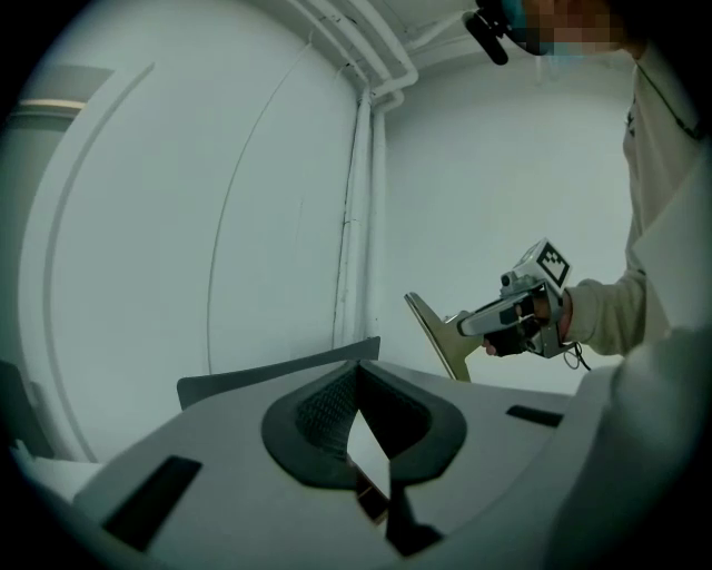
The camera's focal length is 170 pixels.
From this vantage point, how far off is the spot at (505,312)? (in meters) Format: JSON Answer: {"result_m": 0.167}
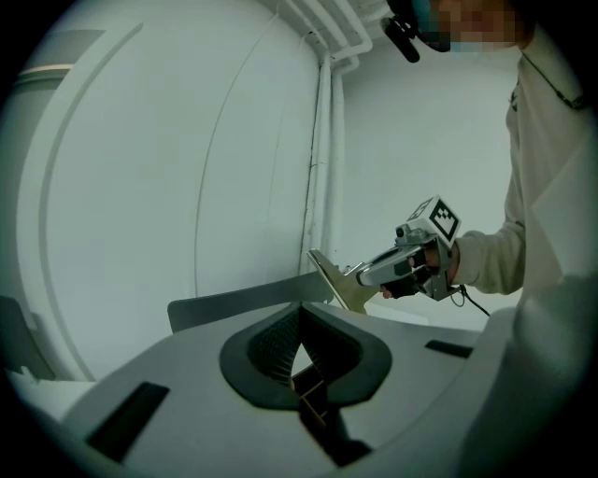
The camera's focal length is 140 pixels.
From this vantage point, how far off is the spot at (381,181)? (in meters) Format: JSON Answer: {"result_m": 0.942}
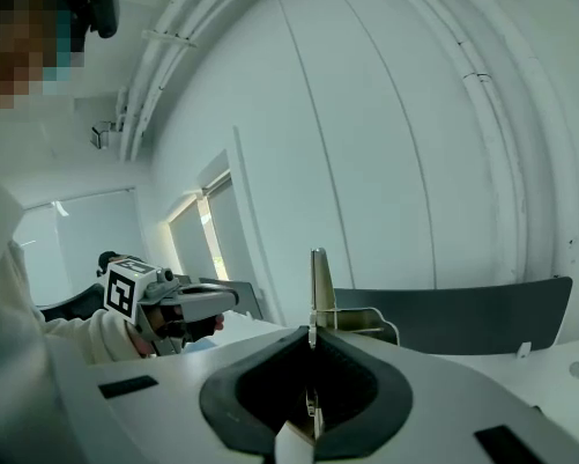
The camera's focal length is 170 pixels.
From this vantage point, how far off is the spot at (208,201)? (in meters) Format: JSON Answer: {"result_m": 1.601}
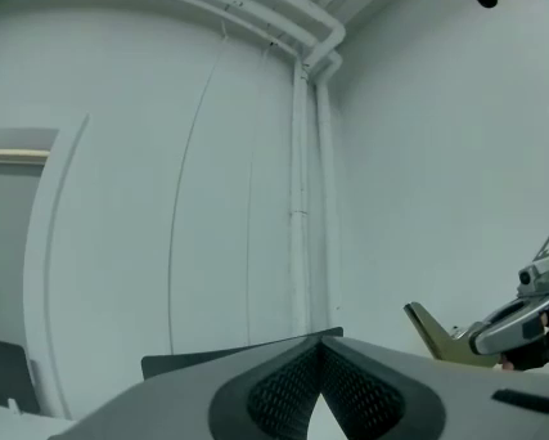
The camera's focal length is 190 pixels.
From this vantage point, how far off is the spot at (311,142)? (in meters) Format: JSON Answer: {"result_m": 1.226}
